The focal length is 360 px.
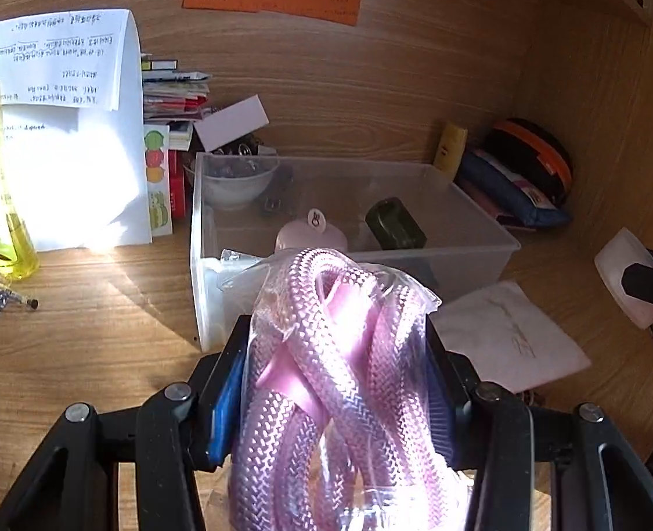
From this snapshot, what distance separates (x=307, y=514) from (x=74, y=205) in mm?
314

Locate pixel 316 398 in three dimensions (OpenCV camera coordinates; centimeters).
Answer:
(-0.3, 3.3, 8.5)

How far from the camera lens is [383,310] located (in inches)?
4.22

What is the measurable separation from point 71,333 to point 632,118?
25.80 inches

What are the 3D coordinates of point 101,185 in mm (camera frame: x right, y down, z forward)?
(-197, -66, 262)

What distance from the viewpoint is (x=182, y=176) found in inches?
12.36

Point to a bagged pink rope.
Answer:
[335, 409]

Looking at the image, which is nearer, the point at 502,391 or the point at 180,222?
the point at 502,391

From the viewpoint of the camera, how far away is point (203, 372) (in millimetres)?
88

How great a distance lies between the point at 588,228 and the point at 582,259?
0.05m

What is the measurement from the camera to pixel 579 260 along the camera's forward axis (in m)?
0.42

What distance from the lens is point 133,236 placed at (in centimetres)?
30.5

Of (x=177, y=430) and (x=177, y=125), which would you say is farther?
(x=177, y=125)

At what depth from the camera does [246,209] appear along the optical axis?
1.179ft

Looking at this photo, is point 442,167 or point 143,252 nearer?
point 143,252

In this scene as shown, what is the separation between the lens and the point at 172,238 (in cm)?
32.7

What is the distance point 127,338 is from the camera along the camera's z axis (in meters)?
0.23

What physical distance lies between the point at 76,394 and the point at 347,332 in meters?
0.20
